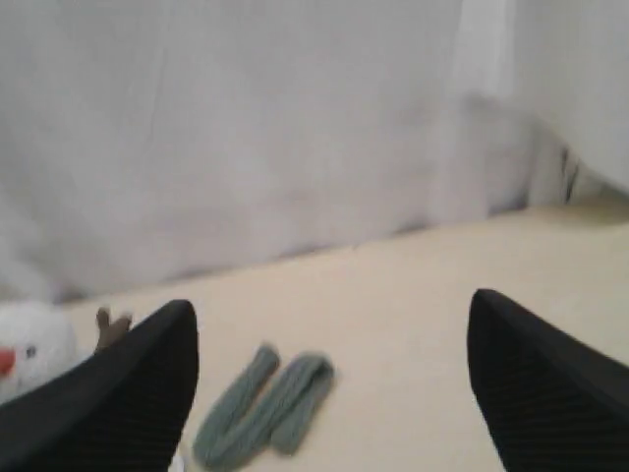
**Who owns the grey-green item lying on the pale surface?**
I can't tell from the image.

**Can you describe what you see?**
I see a blurry view of a pale surface with a folded grey-green item on it, a round white object at the left edge, a whitish curtain-like backdrop behind, and my two dark gripper fingers in front.

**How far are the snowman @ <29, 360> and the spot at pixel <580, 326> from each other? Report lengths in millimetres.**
608 mm.

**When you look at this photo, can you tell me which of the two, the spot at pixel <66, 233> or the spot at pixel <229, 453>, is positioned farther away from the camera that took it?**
The spot at pixel <66, 233>.

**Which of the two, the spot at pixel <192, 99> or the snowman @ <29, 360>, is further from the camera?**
The spot at pixel <192, 99>.

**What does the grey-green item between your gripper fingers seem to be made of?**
It seems to be made of soft fabric.

